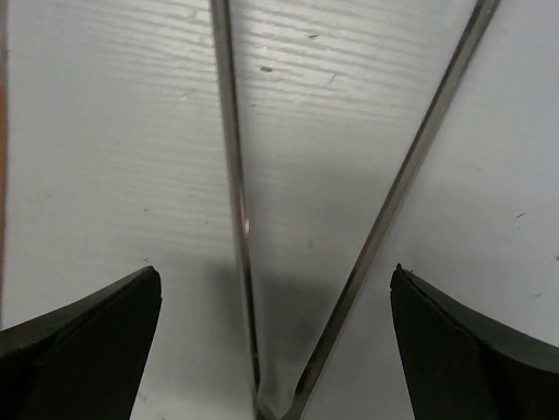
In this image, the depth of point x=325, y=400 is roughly one hundred ninety-seven millimetres.
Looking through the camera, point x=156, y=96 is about one hundred seventy-seven millimetres away.
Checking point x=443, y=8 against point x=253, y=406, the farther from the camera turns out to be point x=253, y=406.
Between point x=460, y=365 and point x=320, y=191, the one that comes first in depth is point x=460, y=365.
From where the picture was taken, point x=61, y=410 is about eighty-six millimetres away.
